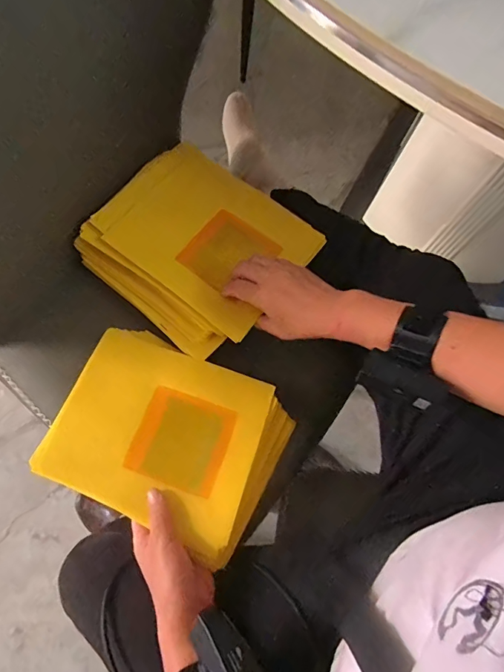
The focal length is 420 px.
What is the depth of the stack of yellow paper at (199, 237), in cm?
55.8
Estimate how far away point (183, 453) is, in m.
0.453
